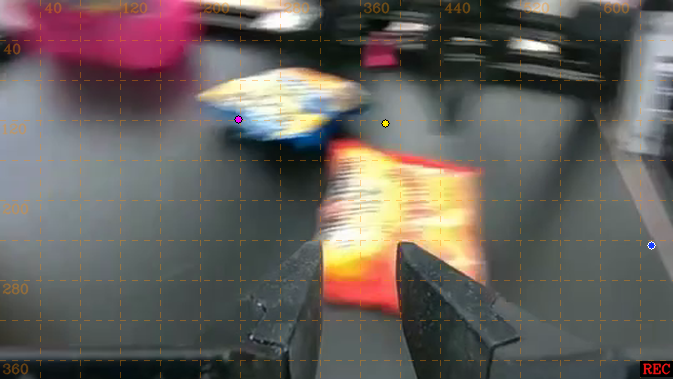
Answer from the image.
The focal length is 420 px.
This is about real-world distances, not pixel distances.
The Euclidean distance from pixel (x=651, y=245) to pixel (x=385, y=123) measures 25.5 centimeters.
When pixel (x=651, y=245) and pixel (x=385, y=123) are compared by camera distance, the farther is pixel (x=385, y=123).
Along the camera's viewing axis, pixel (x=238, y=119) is 39.1 centimeters out.
